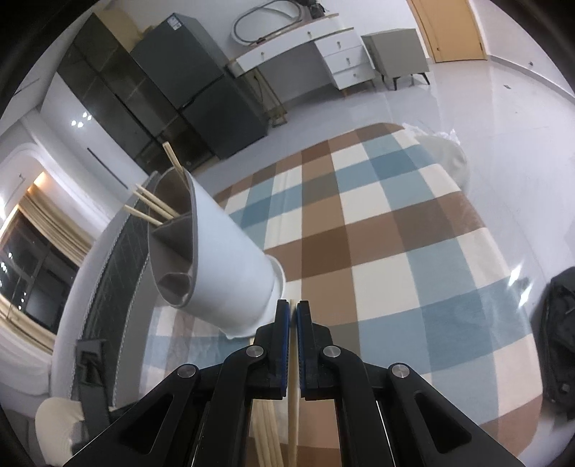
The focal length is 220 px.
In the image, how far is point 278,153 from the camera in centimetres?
133.2

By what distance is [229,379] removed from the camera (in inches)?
2.48

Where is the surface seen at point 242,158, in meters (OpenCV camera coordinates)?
(-0.396, -0.711, 1.590)

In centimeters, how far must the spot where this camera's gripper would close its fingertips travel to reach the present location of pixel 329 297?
11.1

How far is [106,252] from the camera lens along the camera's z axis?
67.6 centimetres

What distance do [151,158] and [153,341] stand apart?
210.4 cm

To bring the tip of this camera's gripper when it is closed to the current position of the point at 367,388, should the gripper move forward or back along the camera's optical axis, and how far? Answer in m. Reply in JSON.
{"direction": "back", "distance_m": 0.072}

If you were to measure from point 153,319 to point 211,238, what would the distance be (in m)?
0.339

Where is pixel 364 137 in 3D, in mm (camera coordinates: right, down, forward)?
(137, -215, 371)

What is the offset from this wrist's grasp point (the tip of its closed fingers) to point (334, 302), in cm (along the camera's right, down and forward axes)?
(4.2, 1.9, 9.7)

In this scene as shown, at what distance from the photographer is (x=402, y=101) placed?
1064mm

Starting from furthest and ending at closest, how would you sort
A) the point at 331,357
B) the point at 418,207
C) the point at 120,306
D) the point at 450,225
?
the point at 120,306 > the point at 418,207 > the point at 450,225 > the point at 331,357

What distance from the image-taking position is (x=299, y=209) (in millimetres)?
339

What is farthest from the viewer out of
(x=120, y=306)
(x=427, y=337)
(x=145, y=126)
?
(x=145, y=126)

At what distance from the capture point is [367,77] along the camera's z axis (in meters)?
1.275

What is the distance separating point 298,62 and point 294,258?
2.140m

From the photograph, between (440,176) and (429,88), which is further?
(429,88)

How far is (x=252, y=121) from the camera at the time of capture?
153.2 cm

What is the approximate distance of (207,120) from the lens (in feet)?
4.771

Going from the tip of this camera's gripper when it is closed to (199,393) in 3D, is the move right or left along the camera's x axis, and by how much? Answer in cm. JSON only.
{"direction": "left", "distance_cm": 3.3}

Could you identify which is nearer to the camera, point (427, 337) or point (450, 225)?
point (427, 337)

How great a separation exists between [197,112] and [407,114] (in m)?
1.491

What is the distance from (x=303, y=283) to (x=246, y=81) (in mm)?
2044

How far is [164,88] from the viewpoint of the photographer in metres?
1.146

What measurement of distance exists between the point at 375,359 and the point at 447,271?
0.361ft

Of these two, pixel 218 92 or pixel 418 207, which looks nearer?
pixel 418 207

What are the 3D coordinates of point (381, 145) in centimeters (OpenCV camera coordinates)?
(15.3, -18.1, 33.5)
